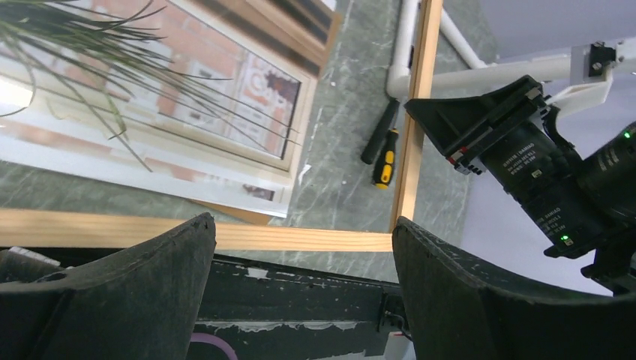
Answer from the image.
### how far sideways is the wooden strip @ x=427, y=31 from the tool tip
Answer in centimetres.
right: 13

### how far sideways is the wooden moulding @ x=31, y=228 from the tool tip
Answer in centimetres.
left: 16

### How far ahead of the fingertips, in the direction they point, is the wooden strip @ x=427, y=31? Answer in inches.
11

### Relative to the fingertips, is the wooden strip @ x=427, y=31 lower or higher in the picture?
higher

